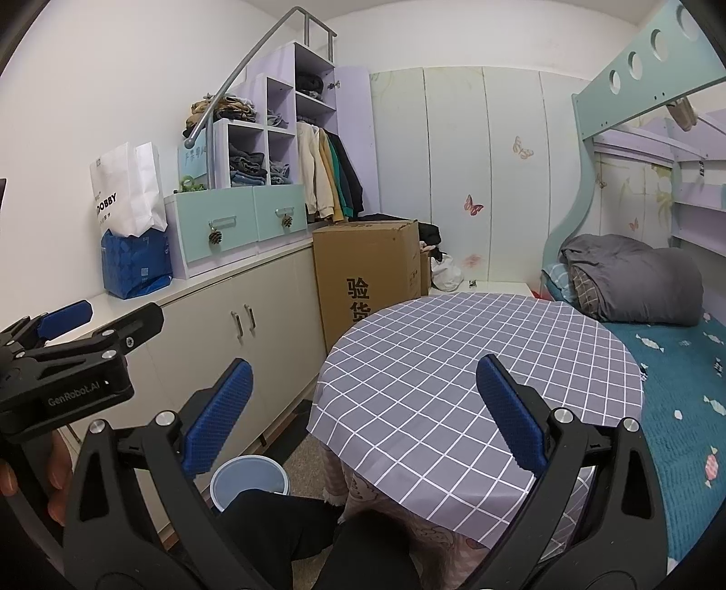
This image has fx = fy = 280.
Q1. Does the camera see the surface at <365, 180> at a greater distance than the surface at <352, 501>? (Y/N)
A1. Y

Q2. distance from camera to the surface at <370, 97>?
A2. 160 cm

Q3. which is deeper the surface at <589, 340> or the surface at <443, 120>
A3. the surface at <443, 120>

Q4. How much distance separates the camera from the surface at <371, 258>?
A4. 121 cm

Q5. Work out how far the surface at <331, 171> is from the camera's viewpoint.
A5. 142 cm

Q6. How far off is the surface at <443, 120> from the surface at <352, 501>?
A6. 187 cm

